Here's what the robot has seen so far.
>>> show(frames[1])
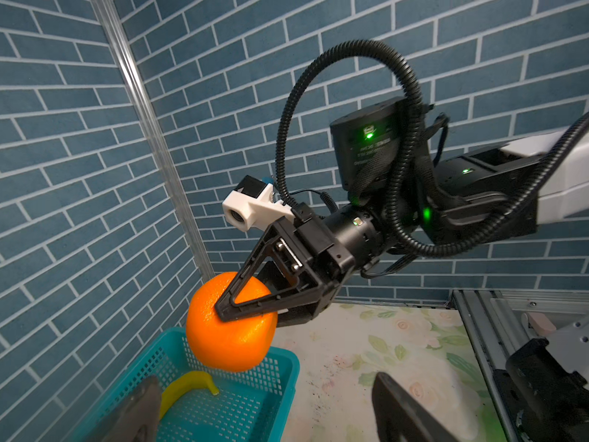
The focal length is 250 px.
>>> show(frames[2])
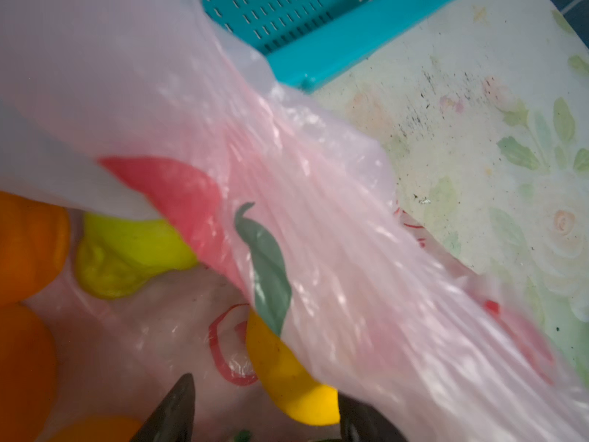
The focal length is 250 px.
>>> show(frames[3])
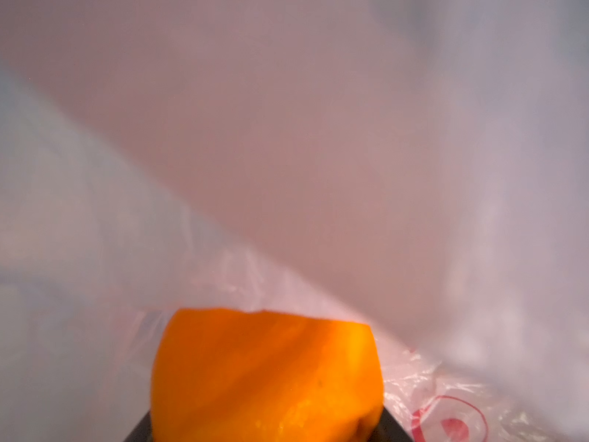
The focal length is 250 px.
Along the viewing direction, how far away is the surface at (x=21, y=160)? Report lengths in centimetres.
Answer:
The camera's distance to the surface at (x=21, y=160) comes out to 22.6cm.
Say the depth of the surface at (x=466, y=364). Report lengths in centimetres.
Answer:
The surface at (x=466, y=364) has a depth from the camera of 17.6cm.
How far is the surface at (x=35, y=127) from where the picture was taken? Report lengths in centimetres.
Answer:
The surface at (x=35, y=127) appears at a camera distance of 23.9cm.
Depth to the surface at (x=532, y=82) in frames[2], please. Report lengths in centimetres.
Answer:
The camera depth at the surface at (x=532, y=82) in frames[2] is 31.9cm.
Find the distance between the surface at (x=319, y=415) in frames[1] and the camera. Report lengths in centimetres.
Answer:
The estimated depth of the surface at (x=319, y=415) in frames[1] from the camera is 44.5cm.
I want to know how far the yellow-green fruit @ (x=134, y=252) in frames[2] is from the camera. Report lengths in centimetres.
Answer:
Measured from the camera, the yellow-green fruit @ (x=134, y=252) in frames[2] is 10.1cm away.
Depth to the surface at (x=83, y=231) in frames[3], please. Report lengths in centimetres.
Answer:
The surface at (x=83, y=231) in frames[3] has a depth from the camera of 20.2cm.
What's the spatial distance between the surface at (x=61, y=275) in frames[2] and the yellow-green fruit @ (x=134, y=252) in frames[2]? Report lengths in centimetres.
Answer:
A string stretched from the surface at (x=61, y=275) in frames[2] to the yellow-green fruit @ (x=134, y=252) in frames[2] would measure 7.4cm.
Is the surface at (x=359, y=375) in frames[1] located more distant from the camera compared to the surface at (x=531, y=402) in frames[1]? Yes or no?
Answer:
Yes.
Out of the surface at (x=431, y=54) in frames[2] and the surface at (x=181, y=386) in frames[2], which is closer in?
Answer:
For the surface at (x=431, y=54) in frames[2] versus the surface at (x=181, y=386) in frames[2], closer to the camera is the surface at (x=181, y=386) in frames[2].
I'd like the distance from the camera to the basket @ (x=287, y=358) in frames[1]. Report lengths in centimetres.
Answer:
The distance between the lens and the basket @ (x=287, y=358) in frames[1] is 44.0cm.
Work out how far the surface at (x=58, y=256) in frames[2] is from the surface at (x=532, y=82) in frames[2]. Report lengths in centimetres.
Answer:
The estimated distance from the surface at (x=532, y=82) in frames[2] to the surface at (x=58, y=256) in frames[2] is 45.7cm.
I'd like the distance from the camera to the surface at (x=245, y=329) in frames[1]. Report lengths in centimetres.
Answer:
The camera depth at the surface at (x=245, y=329) in frames[1] is 18.0cm.
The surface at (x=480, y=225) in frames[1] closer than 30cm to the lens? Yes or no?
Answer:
Yes.
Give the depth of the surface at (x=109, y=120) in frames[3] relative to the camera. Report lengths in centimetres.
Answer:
The z-distance from the camera to the surface at (x=109, y=120) in frames[3] is 24.0cm.
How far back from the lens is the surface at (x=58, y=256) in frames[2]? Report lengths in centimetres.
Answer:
The camera's distance to the surface at (x=58, y=256) in frames[2] comes out to 11.2cm.
